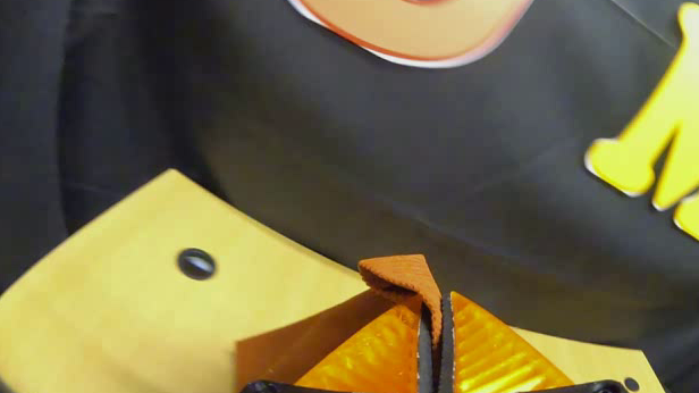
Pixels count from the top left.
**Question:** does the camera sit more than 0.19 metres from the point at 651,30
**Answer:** yes

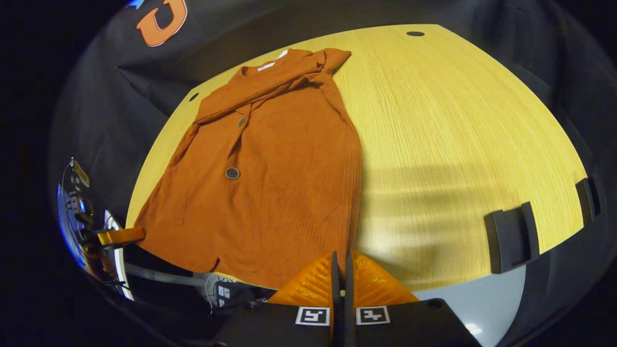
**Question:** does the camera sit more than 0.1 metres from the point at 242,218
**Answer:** yes

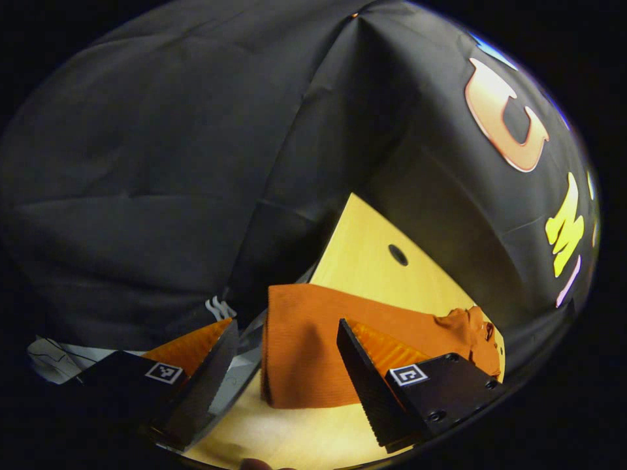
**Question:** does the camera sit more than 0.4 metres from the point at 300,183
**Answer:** yes

